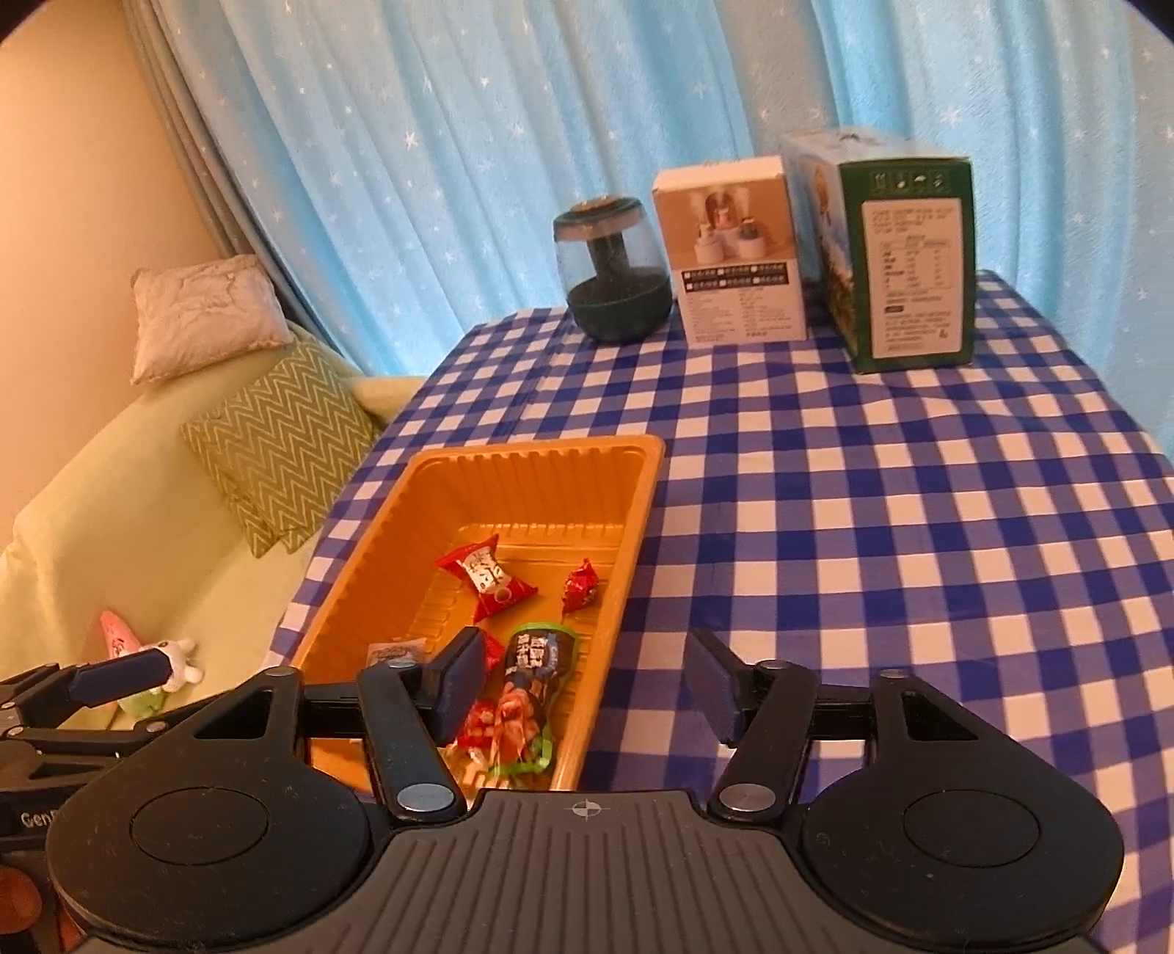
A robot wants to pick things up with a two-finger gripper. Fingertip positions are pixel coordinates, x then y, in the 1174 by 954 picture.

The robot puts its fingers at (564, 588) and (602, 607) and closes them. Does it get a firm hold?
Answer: Yes

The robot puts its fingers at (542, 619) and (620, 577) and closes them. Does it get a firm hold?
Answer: No

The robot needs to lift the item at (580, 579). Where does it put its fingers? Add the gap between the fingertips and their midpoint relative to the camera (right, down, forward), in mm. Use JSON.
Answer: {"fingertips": [[557, 596], [610, 600]], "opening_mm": 40, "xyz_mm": [-2, 61, 372]}

